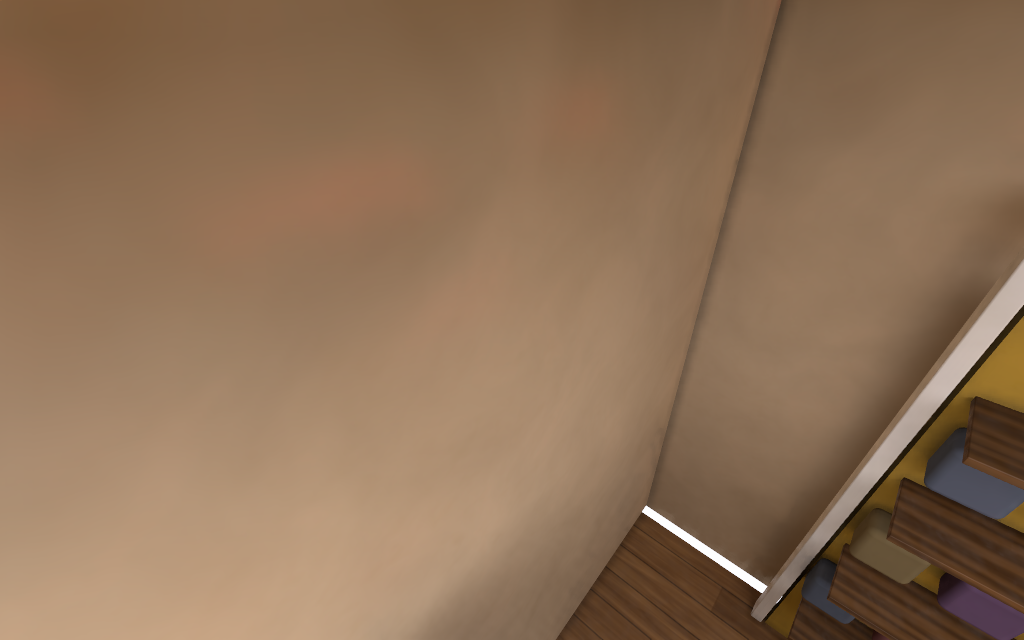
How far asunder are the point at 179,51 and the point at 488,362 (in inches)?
22.22

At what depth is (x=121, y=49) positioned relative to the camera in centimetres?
29.7

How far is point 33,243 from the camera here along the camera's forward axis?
0.301 metres

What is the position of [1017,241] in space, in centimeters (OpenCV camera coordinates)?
(122.0, -18.9, 109.4)

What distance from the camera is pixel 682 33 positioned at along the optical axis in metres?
0.844

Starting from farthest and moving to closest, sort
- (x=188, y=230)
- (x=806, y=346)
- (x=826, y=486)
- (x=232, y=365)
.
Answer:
(x=826, y=486) → (x=806, y=346) → (x=232, y=365) → (x=188, y=230)

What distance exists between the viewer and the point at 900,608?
4.895 feet

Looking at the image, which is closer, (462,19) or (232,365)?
(232,365)

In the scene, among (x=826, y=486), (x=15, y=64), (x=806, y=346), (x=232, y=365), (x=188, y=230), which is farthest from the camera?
(x=826, y=486)

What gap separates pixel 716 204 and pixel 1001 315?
0.707 m

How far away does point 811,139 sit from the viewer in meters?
1.266

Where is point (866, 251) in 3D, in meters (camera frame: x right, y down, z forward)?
(1.026, -0.198, 1.312)

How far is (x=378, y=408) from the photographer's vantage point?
24.25 inches

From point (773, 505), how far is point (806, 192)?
1.434 metres

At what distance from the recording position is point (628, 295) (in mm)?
1155

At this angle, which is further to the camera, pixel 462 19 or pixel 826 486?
pixel 826 486

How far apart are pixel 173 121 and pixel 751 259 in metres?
1.617

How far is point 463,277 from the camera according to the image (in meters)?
0.643

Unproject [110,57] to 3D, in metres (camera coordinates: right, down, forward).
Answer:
(-0.261, -0.170, 0.294)

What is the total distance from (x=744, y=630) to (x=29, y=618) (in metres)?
2.692

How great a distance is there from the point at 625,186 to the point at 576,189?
182 millimetres

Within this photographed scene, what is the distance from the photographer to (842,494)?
5.104 ft
